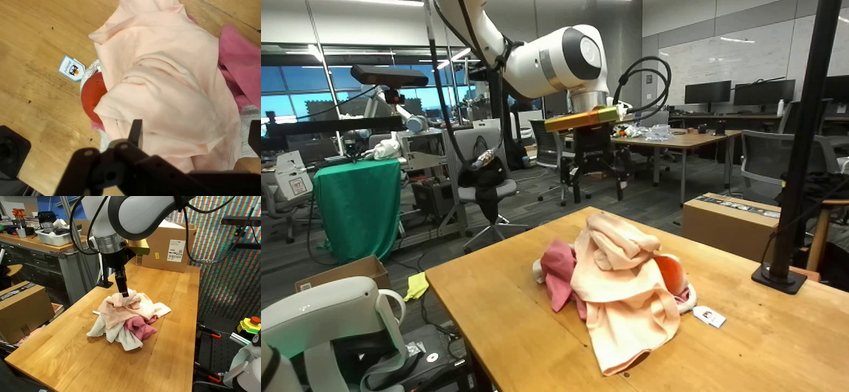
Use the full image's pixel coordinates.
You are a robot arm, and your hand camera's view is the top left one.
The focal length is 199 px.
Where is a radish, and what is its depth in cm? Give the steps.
Position in the image: (92, 93)
Edges: (90, 118), (97, 72)
Apparent span = sqrt((97 - 90)^2 + (118 - 72)^2) = 47 px
Real span ≈ 7.0 cm
Distance = focal length * real span / apparent span = 199 * 7.0 / 47 = 29.6 cm
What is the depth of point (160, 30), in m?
0.287
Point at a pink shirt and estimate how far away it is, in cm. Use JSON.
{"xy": [253, 75], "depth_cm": 23.7}
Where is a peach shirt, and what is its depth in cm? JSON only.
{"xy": [160, 100], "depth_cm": 20.3}
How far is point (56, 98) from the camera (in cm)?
37.4
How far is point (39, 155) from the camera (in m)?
0.389
